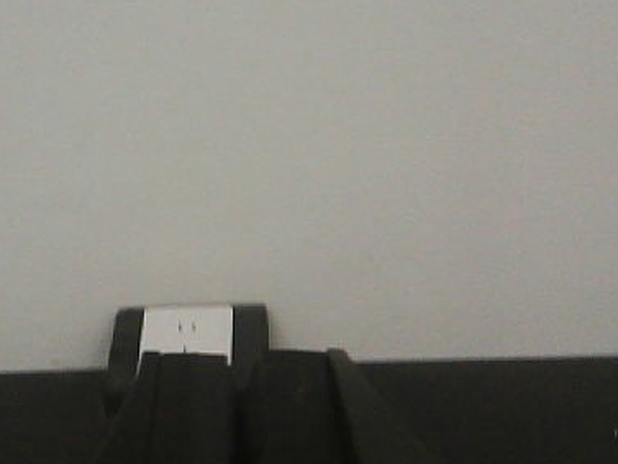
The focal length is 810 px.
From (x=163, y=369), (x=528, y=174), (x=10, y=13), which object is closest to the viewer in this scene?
(x=163, y=369)

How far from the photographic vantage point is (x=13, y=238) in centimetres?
79.5

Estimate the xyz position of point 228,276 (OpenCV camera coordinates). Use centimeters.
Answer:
(-8.1, 4.5, 81.3)

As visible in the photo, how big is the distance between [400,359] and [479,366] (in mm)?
76

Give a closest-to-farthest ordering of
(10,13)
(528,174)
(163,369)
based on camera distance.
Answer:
(163,369)
(10,13)
(528,174)

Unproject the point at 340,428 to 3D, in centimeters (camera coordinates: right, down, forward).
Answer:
(0.4, 2.4, 10.0)

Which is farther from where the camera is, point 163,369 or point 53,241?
point 53,241

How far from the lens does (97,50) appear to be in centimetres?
73.8

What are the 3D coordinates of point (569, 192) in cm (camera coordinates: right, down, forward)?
(24.4, -3.8, 78.9)

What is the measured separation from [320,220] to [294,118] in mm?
104

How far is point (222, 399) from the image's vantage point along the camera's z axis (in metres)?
0.105

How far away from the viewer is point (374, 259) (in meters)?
0.809

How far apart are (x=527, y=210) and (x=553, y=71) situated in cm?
13.3

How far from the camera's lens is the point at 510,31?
2.433 ft

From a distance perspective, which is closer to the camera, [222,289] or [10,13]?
[10,13]

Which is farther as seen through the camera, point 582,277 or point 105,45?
point 582,277

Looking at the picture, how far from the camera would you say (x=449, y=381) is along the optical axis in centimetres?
79.9

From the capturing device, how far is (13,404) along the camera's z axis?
0.778m

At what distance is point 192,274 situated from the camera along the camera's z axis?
81.1 centimetres

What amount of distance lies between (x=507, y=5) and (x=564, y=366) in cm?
35.1

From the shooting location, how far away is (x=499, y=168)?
30.70 inches

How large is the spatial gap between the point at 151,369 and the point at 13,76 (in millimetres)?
698

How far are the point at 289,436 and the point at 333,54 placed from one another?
0.672m
